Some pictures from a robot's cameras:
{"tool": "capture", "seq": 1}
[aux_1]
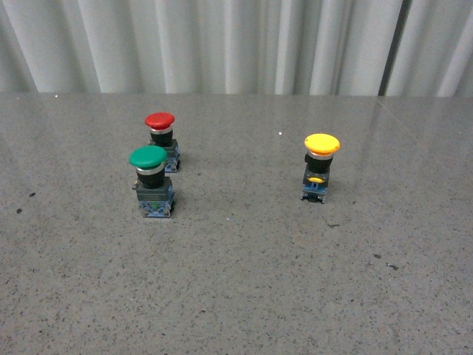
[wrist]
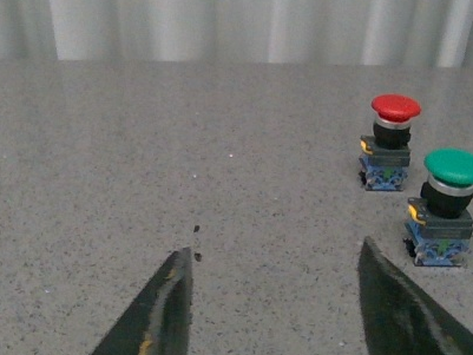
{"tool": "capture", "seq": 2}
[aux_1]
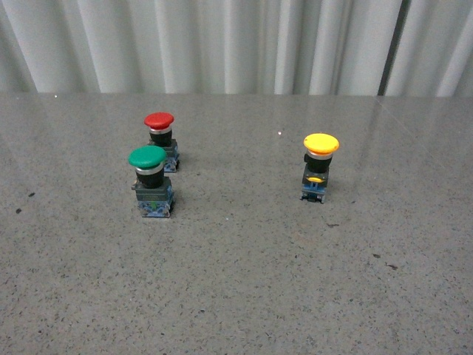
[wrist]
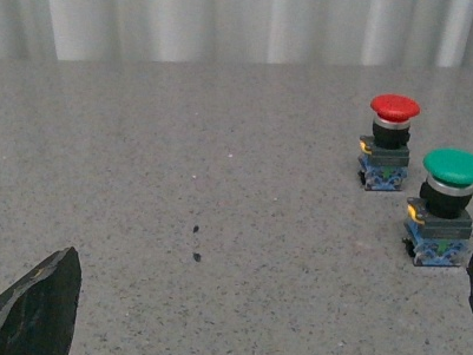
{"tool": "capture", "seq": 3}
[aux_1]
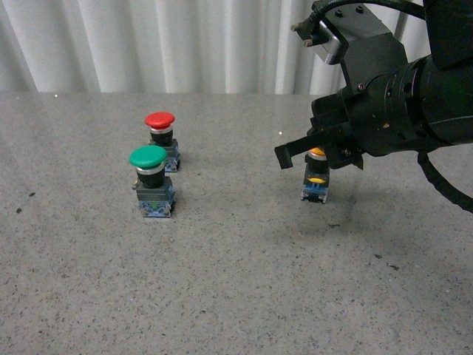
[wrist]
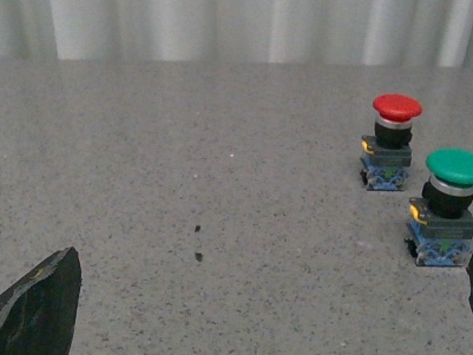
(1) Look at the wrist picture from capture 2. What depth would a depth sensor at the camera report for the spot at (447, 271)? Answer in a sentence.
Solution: I'd say 32.1cm.
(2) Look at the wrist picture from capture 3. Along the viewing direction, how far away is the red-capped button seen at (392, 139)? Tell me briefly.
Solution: Depth: 37.9cm.
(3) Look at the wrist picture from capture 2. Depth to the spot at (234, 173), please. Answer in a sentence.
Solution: It's about 42.2cm away.
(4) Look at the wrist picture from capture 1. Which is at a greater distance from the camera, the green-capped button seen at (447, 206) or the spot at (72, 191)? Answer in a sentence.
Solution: That would be the spot at (72, 191).
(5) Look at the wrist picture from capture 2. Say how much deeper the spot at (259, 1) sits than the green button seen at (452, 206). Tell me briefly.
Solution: About 35.5cm.
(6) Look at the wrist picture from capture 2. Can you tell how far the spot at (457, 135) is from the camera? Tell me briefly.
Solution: Roughly 49.8cm.
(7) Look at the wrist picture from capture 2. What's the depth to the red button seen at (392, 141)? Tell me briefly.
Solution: About 38.0cm from the camera.
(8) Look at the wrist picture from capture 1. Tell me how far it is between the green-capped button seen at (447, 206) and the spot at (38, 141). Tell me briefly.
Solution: Around 37.9cm.
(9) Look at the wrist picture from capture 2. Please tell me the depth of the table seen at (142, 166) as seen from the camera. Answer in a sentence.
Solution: Its depth is about 43.0cm.
